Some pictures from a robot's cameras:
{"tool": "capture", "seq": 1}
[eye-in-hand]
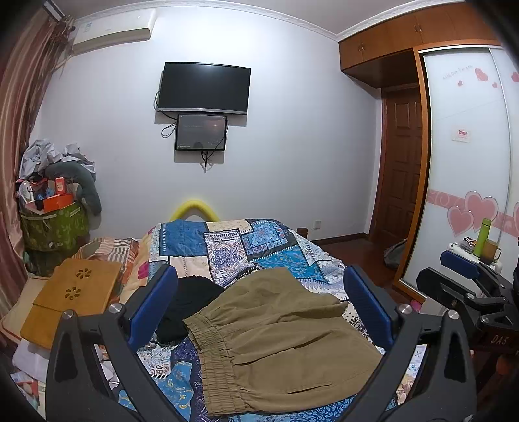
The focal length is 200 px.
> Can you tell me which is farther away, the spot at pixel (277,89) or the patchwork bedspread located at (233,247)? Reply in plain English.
The more distant is the spot at pixel (277,89).
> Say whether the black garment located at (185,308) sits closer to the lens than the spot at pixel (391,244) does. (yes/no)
Yes
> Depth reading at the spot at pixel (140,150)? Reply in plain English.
That's 1.30 metres.
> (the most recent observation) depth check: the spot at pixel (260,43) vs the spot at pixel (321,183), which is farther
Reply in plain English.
The spot at pixel (321,183) is deeper.
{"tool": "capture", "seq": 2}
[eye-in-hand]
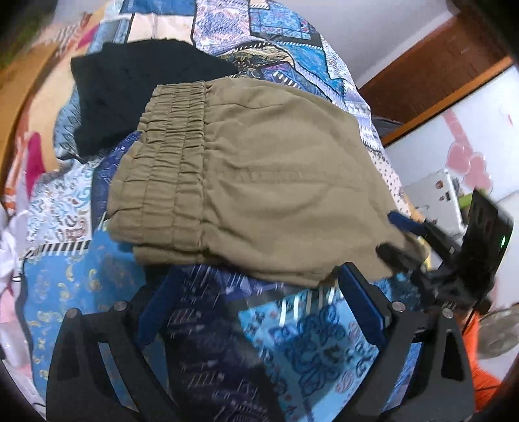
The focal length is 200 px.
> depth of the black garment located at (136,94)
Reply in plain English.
Maybe 0.21 metres.
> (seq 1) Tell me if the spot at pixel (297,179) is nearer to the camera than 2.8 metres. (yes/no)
Yes
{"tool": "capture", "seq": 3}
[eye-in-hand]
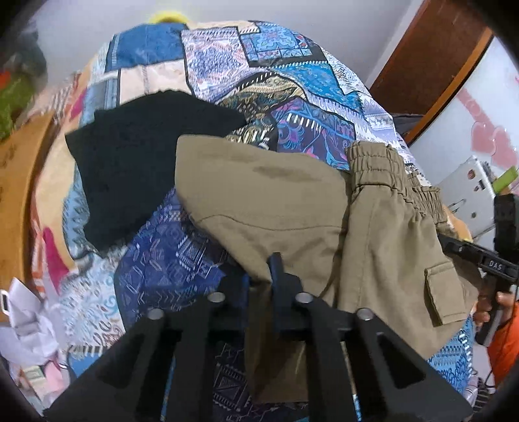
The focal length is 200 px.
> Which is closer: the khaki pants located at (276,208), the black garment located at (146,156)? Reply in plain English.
The khaki pants are in front.
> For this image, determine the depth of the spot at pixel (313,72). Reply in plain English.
The depth is 0.43 metres.
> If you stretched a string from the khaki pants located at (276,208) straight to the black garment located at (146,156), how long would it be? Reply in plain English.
It comes to 0.21 metres.
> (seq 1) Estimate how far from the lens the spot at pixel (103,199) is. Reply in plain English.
About 1.27 metres from the camera.
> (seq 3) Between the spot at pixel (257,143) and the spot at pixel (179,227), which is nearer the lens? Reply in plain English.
Looks like the spot at pixel (179,227).
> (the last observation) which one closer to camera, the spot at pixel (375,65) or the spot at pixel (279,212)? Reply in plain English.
Should be the spot at pixel (279,212).
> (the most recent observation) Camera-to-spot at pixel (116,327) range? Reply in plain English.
The camera is 0.12 metres from the spot at pixel (116,327).
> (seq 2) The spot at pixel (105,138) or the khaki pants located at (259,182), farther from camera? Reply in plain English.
The spot at pixel (105,138), by depth.
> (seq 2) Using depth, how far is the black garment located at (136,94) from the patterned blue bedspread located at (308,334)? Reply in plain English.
Around 0.33 metres, point to point.
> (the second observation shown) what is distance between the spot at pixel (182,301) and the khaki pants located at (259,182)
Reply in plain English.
Roughly 0.08 metres in a straight line.
